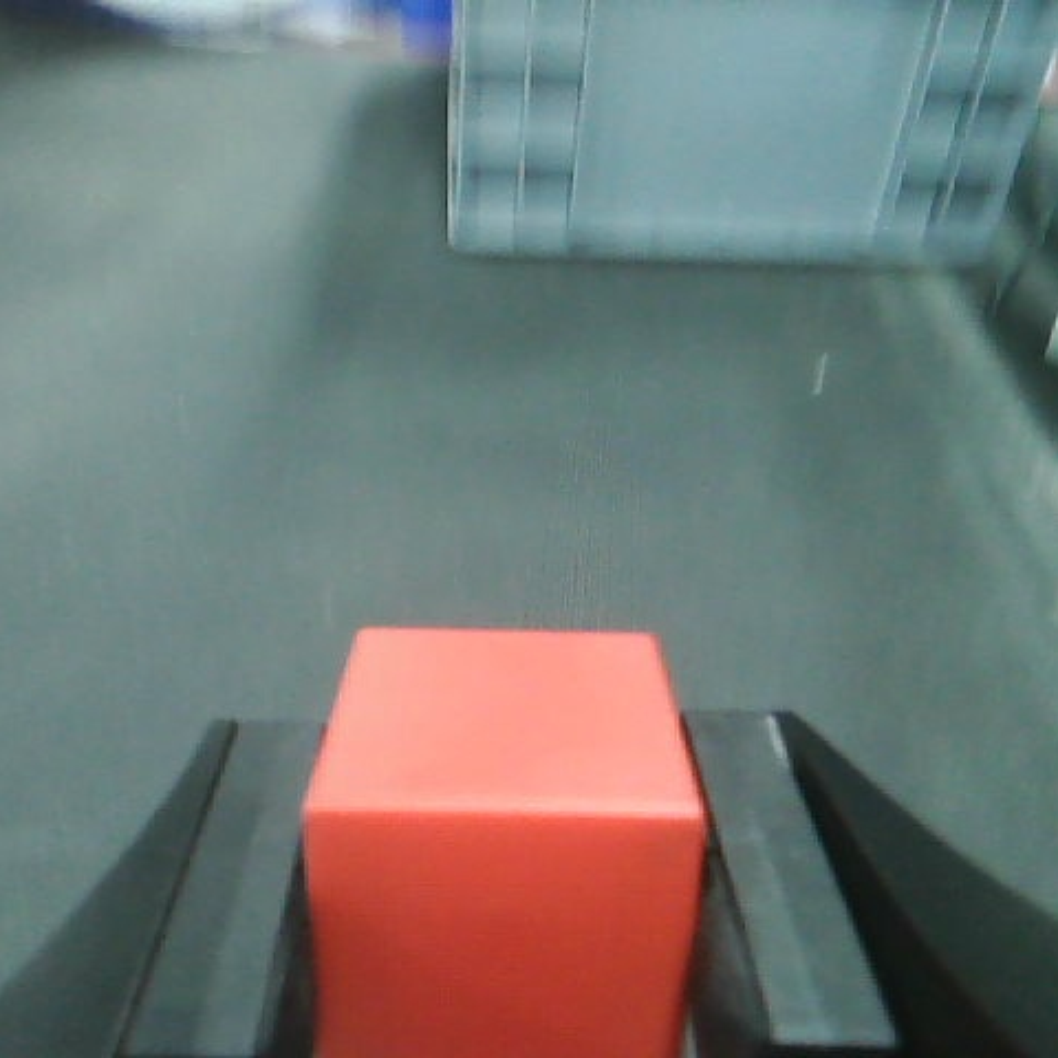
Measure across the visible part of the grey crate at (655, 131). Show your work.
Real size ~ 37.9 cm
Edges: (450, 131), (1028, 131)
Apparent size = 1028 - 450 = 578 px
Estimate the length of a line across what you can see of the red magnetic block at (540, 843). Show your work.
Real size ~ 3.3 cm
Edges: (307, 843), (702, 843)
Apparent size = 702 - 307 = 395 px
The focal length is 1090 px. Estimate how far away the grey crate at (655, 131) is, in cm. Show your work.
Distance from the camera = focal length * real size / apparent size = 1090 * 37.9 / 578 = 71.5 cm
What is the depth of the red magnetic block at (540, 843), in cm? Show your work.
Distance from the camera = focal length * real size / apparent size = 1090 * 3.3 / 395 = 9.1 cm
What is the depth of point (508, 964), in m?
0.10
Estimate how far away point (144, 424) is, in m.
0.56
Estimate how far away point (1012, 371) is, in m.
0.64
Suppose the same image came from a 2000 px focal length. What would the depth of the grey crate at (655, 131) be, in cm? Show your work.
Distance from the camera = focal length * real size / apparent size = 2000 * 37.9 / 578 = 131.1 cm
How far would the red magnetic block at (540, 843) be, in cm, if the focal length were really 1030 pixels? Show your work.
Distance from the camera = focal length * real size / apparent size = 1030 * 3.3 / 395 = 8.6 cm
